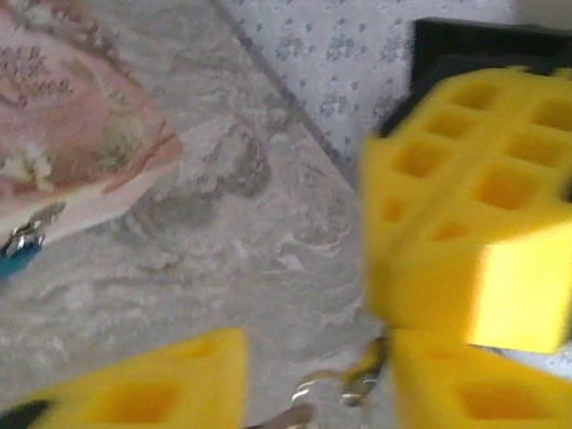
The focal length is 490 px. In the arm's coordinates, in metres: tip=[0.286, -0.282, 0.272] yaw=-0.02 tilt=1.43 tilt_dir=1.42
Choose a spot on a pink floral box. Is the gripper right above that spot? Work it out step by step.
Pink floral box: pixel (19, 109)
Spot straight below the gripper: (318, 354)
Offset right in the image ≈ -0.092 m
Offset up in the image ≈ 0.194 m
Image right, in the arm's axes = (cos(yaw), sin(yaw)) = (cos(-0.02), sin(-0.02)) = (1.000, -0.020)
Image up, in the arm's axes = (-sin(yaw), cos(yaw)) = (0.020, 1.000)
Move = offset right × image right + offset up × image up = -0.092 × (1.000, -0.020) + 0.194 × (0.020, 1.000) = (-0.088, 0.196) m
Goal = tip + move = (0.286, -0.282) + (-0.088, 0.196) = (0.198, -0.086) m
Length of the move = √((-0.088)² + 0.196²) = 0.215 m
Lined up (within 0.02 m)? 0.215 ≥ 0.02, so no
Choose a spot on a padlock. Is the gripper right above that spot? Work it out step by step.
Padlock: pixel (9, 260)
Spot straight below the gripper: (318, 354)
Offset right in the image ≈ -0.049 m
Offset up in the image ≈ 0.139 m
Image right, in the arm's axes = (cos(yaw), sin(yaw)) = (cos(-0.02), sin(-0.02)) = (1.000, -0.020)
Image up, in the arm's axes = (-sin(yaw), cos(yaw)) = (0.020, 1.000)
Move = offset right × image right + offset up × image up = -0.049 × (1.000, -0.020) + 0.139 × (0.020, 1.000) = (-0.046, 0.140) m
Goal = tip + move = (0.286, -0.282) + (-0.046, 0.140) = (0.240, -0.142) m
Length of the move = √((-0.046)² + 0.140²) = 0.147 m
Lined up (within 0.02 m)? 0.147 ≥ 0.02, so no
